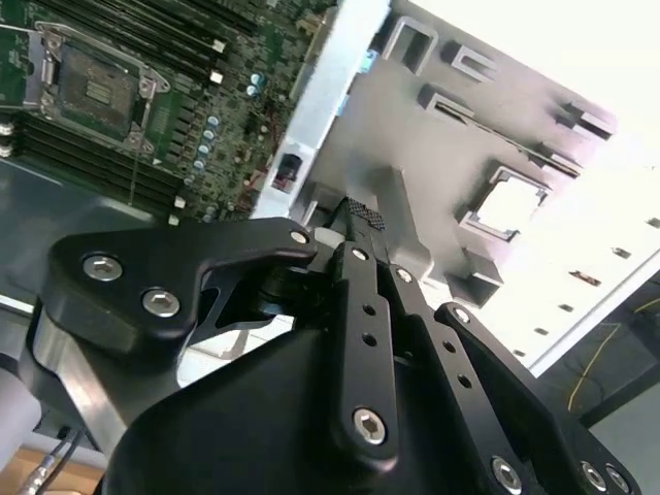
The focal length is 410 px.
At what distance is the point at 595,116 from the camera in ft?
1.057

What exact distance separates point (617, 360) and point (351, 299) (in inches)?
75.36

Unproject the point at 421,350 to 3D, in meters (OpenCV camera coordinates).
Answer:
(0.022, 0.025, 0.098)

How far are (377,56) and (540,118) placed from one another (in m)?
0.144

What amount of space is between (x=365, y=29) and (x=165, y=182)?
26.1 centimetres

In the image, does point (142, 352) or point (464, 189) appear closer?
point (142, 352)

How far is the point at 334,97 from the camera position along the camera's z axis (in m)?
0.175

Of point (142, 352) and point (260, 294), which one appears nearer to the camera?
point (142, 352)

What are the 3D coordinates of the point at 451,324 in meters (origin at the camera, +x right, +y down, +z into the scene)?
(0.036, 0.023, 0.119)

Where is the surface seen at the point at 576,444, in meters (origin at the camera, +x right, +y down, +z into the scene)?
(0.054, 0.044, 0.088)

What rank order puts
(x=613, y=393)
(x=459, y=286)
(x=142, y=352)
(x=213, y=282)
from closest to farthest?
(x=142, y=352)
(x=213, y=282)
(x=459, y=286)
(x=613, y=393)

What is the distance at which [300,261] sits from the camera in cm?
11.2

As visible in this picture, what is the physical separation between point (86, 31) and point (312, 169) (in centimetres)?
20.1

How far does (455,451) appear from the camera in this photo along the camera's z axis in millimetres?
73

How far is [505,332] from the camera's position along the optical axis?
0.466m

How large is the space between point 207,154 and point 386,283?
0.271 meters

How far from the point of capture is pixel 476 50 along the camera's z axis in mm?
306

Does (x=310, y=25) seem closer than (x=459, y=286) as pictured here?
Yes

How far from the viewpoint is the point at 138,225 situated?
37.7cm

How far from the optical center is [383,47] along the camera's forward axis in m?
0.284

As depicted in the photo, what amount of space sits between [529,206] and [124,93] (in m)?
0.353

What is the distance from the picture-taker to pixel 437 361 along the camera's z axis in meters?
0.090

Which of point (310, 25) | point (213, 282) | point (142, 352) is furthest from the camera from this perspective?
point (310, 25)
